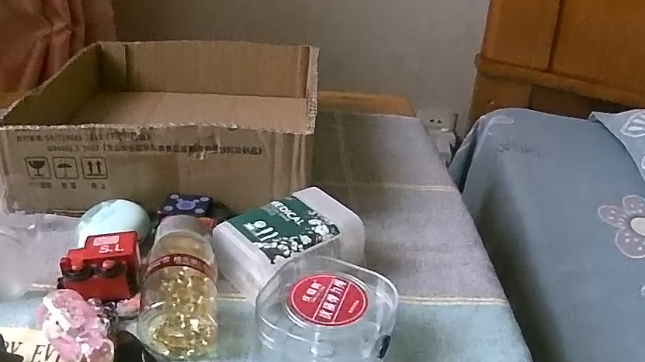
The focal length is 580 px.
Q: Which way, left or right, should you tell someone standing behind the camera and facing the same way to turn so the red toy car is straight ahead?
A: Left.
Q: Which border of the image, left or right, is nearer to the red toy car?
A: Left.
